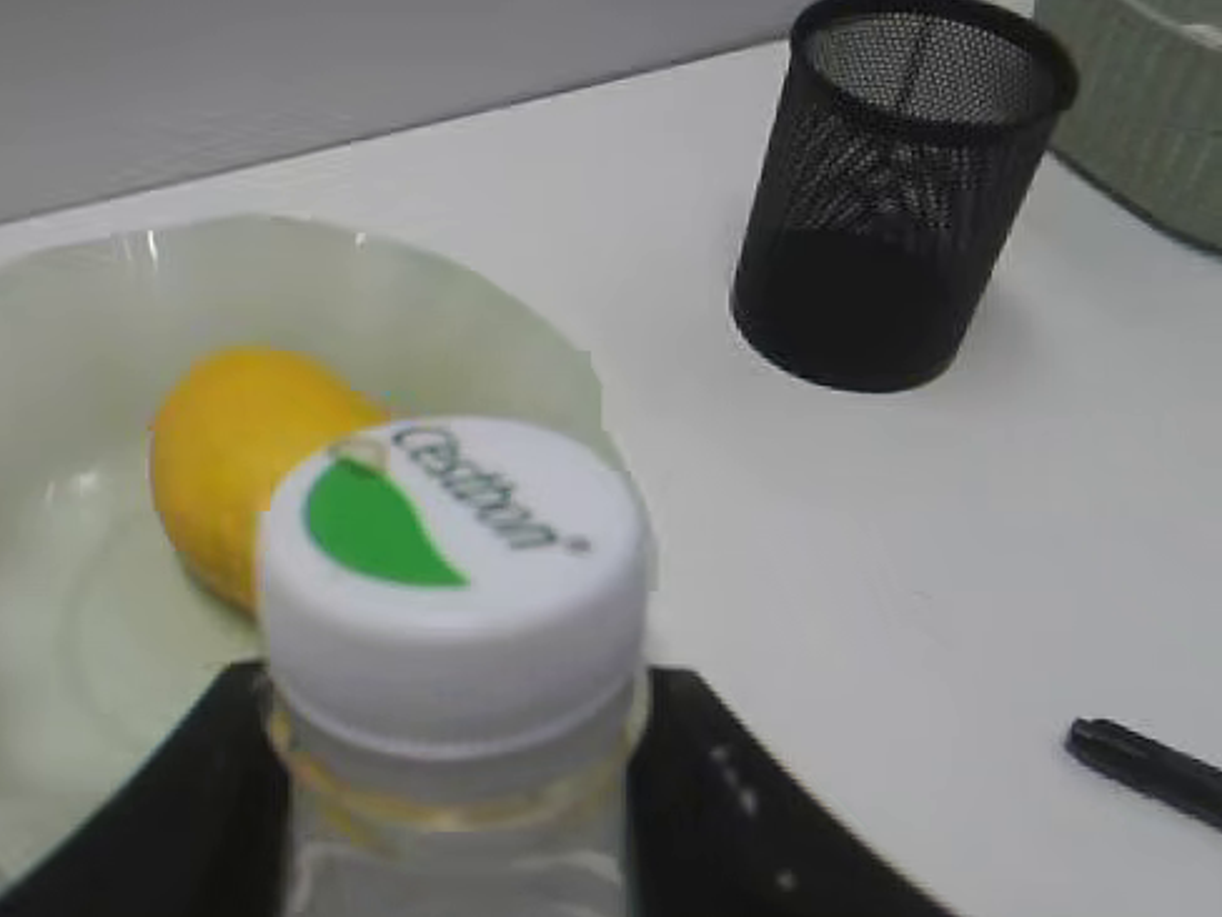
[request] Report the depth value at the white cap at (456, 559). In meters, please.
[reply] About 0.089 meters.
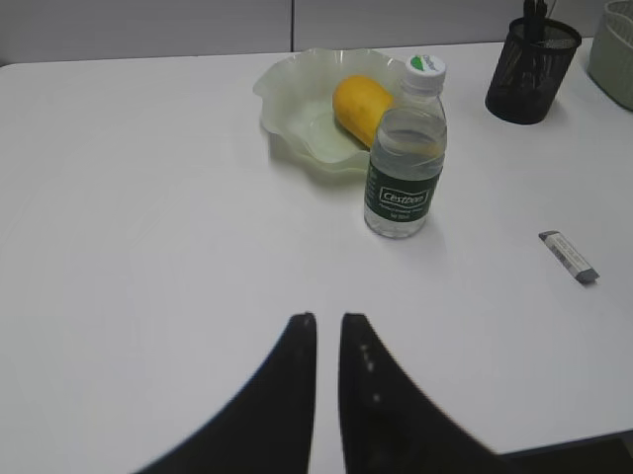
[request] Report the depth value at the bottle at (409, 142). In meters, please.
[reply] About 0.388 meters.
